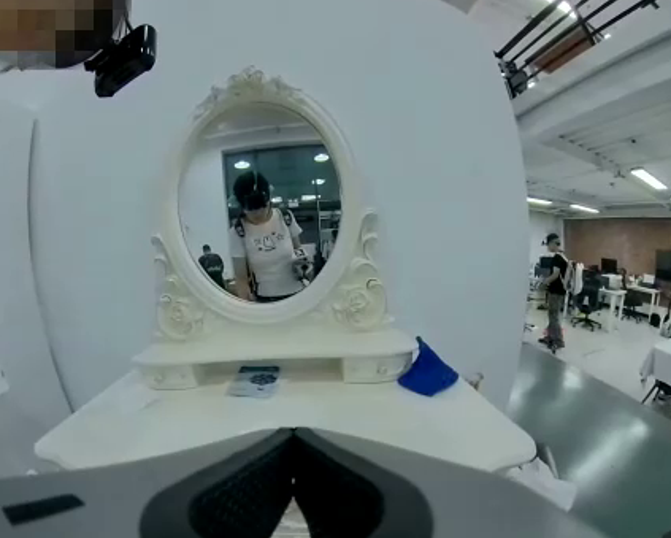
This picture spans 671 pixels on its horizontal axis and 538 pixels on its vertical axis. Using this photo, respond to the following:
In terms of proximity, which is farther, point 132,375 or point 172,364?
point 132,375

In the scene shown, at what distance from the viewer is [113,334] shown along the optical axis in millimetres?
573

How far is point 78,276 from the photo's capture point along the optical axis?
1.801 ft

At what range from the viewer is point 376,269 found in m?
0.643

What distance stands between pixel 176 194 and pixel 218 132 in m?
0.212

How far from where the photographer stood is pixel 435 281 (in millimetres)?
685

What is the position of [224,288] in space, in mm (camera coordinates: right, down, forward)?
(-308, 48, 619)

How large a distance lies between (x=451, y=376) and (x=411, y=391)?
3.74 inches

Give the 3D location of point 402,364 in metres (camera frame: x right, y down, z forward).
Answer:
(0.164, 0.221, 0.542)

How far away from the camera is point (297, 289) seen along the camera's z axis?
65.0 cm

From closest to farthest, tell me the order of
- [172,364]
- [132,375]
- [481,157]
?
1. [172,364]
2. [132,375]
3. [481,157]

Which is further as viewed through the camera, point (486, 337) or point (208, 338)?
point (486, 337)

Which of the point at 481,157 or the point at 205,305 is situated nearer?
the point at 205,305

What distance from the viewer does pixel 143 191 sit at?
1.880 feet

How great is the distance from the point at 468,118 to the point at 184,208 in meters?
0.905

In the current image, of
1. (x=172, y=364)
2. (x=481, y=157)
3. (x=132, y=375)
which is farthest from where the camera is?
(x=481, y=157)

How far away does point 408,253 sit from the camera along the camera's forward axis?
2.193 feet

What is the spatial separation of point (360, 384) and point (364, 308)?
0.652ft

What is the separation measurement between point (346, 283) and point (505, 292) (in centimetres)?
54.1

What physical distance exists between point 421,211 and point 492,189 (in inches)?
10.96

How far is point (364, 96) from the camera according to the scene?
0.638 m

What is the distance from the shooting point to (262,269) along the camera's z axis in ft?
2.091

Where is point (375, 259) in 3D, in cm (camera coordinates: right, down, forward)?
(10.6, -2.6, 64.9)
